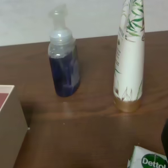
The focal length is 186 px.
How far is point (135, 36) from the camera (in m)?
0.251
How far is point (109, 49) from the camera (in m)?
0.524
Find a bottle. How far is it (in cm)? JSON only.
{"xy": [64, 60], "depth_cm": 33.1}
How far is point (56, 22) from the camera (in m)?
0.326
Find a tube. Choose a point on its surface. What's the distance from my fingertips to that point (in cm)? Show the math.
Where the fingertips would meet: at (70, 132), depth ≈ 9.5 cm
Tube: at (129, 48), depth ≈ 26.1 cm
Forward = object depth − fingertip depth = 26.1 − 9.5 = 16.6 cm
Right of the fingertips ≈ 8.3 cm
Down from the fingertips ≈ -5.8 cm
Total distance = √(forward² + right² + down²) = √(16.6² + 8.3² + (-5.8)²) = 19.4 cm
